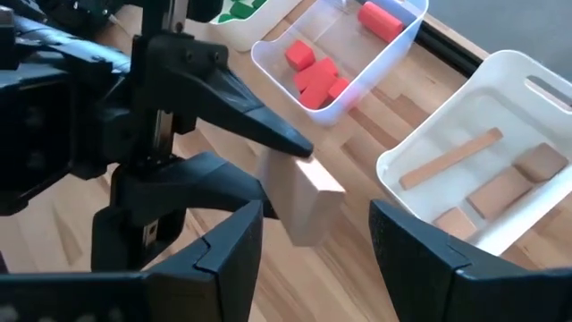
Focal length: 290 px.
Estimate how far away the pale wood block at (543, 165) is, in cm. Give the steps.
Actual size ~ 3.6 cm
Endpoints: (530, 149), (552, 176)
Size in pixels = sqrt((552 - 530)**2 + (176 - 149)**2) = 35 px
Depth = focal length * actual size / size in pixels = 290 * 3.6 / 35 = 29.8 cm
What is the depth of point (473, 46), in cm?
38.1
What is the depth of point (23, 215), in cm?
50.8
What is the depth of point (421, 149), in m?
0.375
